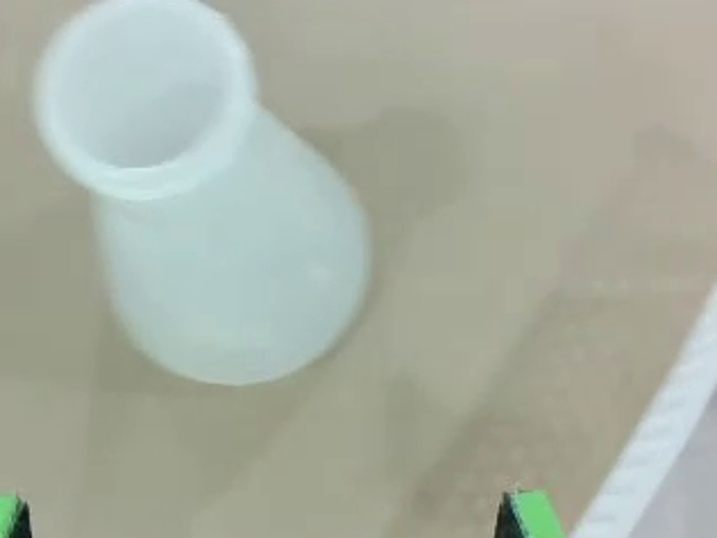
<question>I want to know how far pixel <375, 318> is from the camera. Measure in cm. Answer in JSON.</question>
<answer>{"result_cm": 33}</answer>
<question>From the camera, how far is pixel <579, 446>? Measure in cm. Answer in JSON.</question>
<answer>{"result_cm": 32}</answer>
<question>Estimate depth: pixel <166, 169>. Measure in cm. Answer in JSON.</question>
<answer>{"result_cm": 17}</answer>
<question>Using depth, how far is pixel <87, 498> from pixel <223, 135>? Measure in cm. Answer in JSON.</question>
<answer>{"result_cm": 20}</answer>
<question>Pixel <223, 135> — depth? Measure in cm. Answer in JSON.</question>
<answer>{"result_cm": 17}</answer>
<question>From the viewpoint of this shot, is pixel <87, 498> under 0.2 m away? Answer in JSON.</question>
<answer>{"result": false}</answer>
